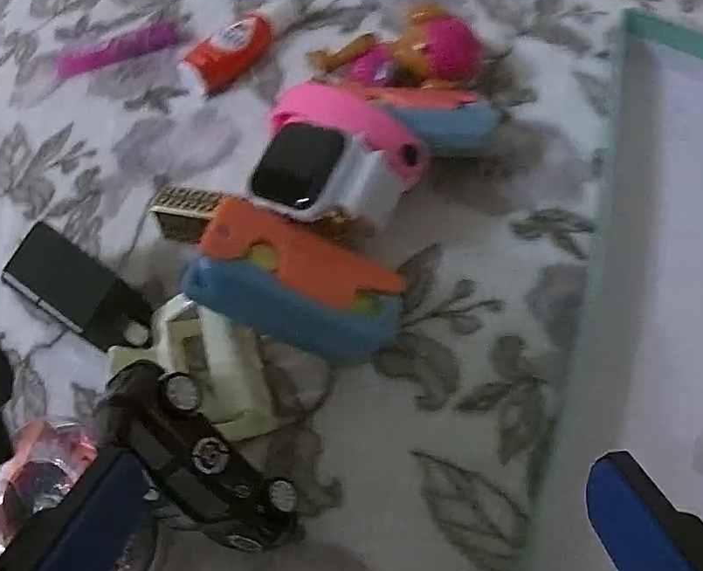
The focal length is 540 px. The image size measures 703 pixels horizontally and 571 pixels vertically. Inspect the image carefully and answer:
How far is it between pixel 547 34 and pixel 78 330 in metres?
0.27

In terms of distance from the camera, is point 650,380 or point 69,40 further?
point 69,40

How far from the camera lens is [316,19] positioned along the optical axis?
28.2 centimetres

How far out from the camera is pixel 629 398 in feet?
0.57

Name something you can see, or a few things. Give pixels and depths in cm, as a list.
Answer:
- black toy car (212,467): 14.3 cm
- orange-and-blue case (299,292): 16.8 cm
- pink-and-orange toy (430,48): 22.0 cm
- red-and-white bottle (234,44): 25.5 cm
- pink-strapped smartwatch (326,170): 17.2 cm
- black box (64,275): 17.8 cm

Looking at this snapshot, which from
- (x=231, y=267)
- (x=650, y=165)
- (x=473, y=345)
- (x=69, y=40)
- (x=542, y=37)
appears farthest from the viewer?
(x=69, y=40)

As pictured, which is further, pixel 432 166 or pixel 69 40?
pixel 69 40

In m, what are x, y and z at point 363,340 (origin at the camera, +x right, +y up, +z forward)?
(0.004, -0.018, 0.175)

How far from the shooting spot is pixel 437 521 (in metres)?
0.17

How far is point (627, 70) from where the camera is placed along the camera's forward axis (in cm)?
24.1

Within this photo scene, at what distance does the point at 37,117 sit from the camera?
278 millimetres

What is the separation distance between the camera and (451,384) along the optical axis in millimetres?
187

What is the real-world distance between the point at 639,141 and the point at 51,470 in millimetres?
283

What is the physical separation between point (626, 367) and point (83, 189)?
0.26 meters

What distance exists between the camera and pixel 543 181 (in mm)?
220

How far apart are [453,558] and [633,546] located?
3.60 inches

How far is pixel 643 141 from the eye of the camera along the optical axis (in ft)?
0.73

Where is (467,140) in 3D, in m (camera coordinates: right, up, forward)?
(0.045, 0.057, 0.202)
